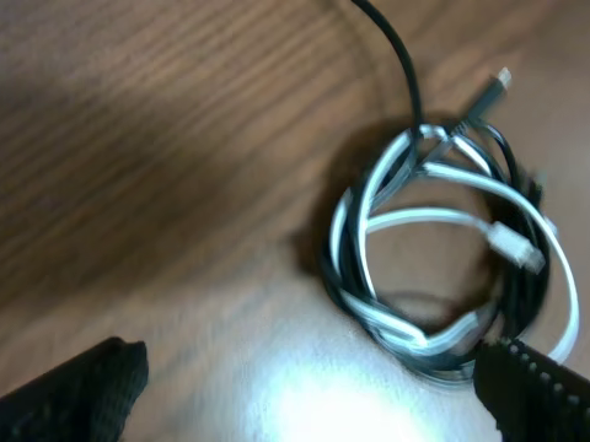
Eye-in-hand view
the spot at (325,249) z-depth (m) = 0.18
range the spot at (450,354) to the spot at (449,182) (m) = 0.09
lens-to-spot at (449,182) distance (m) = 0.21
